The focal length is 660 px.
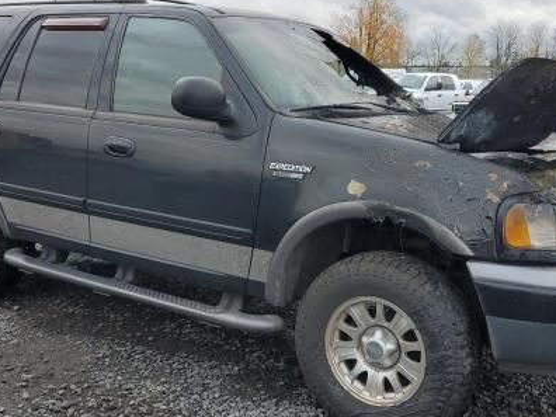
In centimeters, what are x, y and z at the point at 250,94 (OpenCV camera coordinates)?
(-14, -58, 339)

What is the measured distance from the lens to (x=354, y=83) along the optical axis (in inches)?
163

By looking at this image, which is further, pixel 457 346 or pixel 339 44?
pixel 339 44

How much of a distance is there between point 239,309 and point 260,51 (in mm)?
1412

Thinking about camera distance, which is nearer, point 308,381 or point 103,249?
point 308,381

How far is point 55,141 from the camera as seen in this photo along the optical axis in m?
4.02

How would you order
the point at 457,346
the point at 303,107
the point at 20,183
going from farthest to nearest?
the point at 20,183
the point at 303,107
the point at 457,346

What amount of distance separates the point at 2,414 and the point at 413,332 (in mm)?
2015

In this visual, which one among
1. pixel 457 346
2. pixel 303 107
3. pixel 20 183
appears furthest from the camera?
pixel 20 183

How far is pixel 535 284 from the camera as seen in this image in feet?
8.76

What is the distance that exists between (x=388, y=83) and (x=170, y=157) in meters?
1.75

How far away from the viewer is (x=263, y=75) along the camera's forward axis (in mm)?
3497

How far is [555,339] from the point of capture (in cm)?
269

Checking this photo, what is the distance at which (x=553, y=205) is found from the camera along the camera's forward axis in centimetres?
276

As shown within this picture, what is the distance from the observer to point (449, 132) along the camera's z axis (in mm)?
2952

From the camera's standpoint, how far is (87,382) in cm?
357

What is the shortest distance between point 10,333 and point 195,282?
1427mm

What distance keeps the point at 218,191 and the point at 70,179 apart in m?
1.11

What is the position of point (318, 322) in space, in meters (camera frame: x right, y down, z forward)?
(0.19, 0.54, 3.12)

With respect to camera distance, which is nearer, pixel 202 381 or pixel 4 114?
pixel 202 381

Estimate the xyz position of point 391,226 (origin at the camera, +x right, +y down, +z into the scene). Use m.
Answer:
(0.54, 0.09, 3.16)

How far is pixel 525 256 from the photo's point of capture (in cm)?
273

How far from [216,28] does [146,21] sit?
525 millimetres
